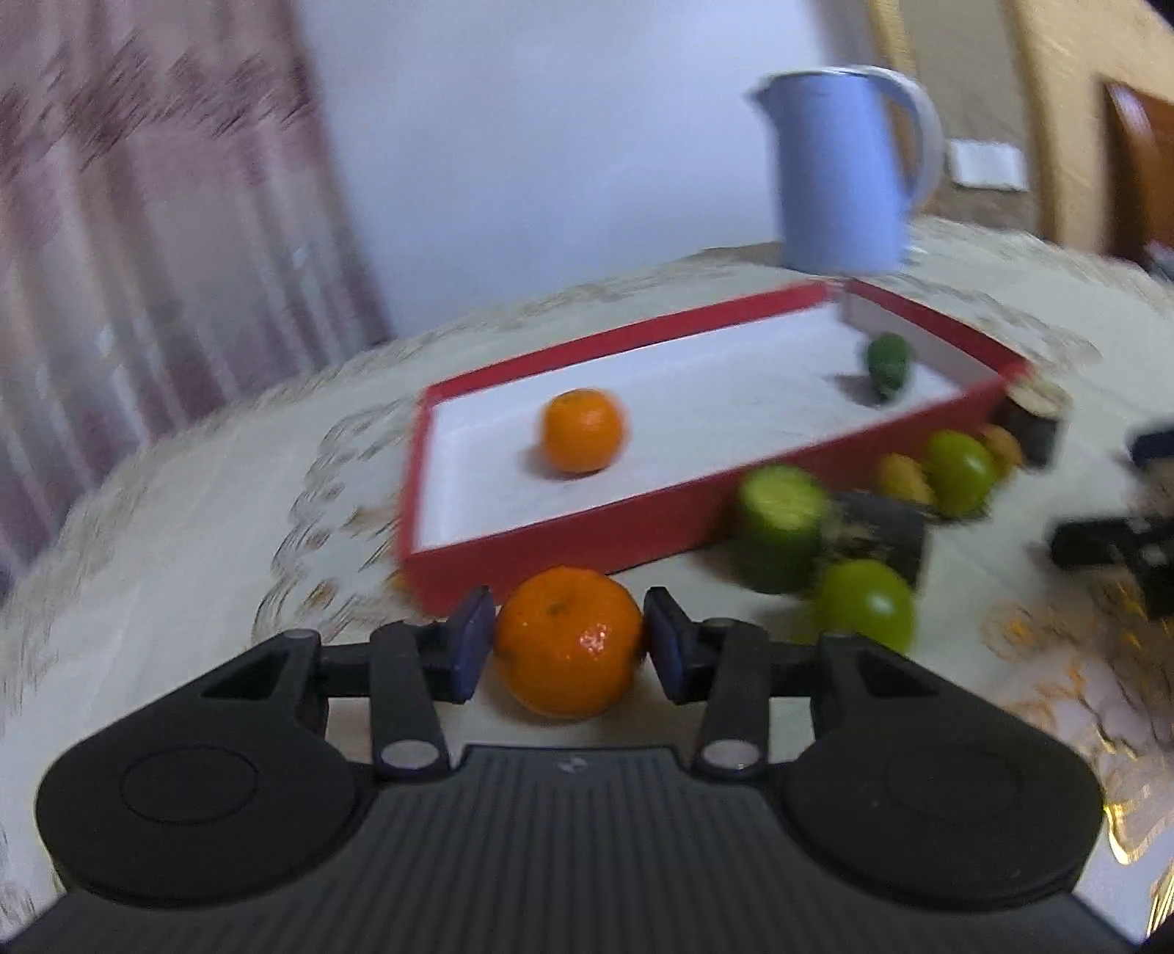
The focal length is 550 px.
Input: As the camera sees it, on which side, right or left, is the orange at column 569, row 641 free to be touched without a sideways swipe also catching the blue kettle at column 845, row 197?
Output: left
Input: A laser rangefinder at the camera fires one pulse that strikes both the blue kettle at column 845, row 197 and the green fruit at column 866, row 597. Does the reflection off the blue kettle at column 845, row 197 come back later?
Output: yes
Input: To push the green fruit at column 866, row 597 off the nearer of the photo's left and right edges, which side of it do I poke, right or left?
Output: left
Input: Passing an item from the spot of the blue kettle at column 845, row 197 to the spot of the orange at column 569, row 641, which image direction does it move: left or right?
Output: left
